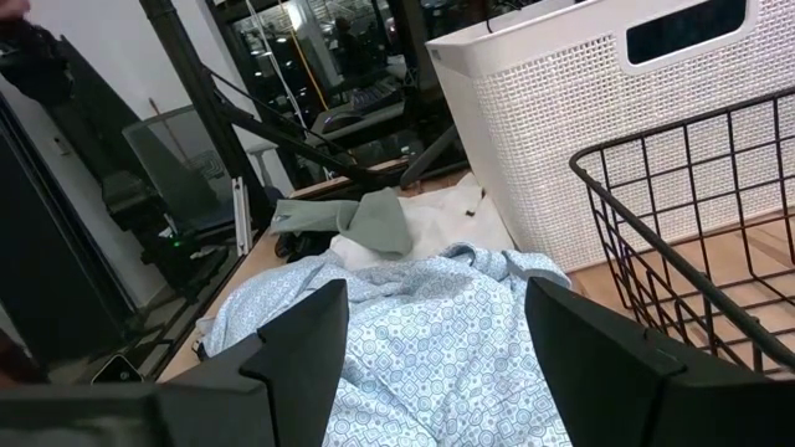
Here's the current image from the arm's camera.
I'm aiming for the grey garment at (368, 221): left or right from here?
left
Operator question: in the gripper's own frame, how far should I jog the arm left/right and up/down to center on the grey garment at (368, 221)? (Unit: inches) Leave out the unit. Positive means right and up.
(-2.4, -4.8)
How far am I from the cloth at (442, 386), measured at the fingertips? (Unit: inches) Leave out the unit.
4.9
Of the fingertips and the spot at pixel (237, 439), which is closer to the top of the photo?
the fingertips
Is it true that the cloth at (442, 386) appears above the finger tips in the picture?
no
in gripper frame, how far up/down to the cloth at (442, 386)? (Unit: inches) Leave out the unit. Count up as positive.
-3.9
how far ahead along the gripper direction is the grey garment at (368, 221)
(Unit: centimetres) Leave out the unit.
39.2
